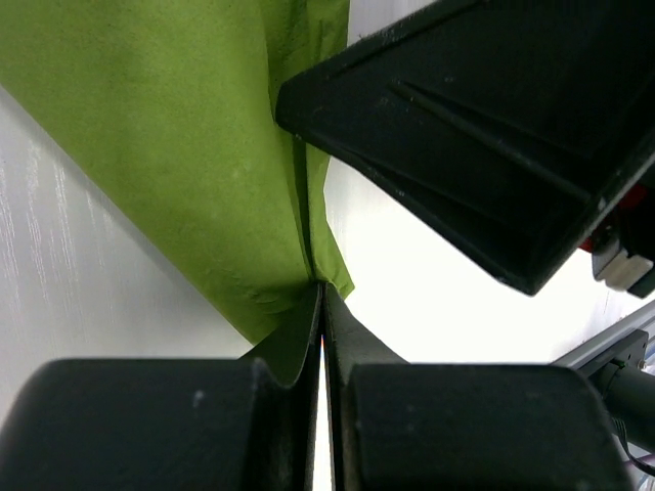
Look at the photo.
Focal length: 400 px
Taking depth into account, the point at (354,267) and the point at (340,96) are 83 millimeters apart.
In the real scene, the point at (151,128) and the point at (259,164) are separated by 31 millimeters, point to point.
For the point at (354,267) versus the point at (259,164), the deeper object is the point at (354,267).
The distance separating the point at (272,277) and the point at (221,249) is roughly 21 millimeters.
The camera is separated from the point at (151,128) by 106 millimeters.
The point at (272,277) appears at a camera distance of 136 millimeters.
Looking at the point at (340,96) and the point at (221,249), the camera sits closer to the point at (340,96).
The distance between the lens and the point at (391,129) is 95 millimeters.
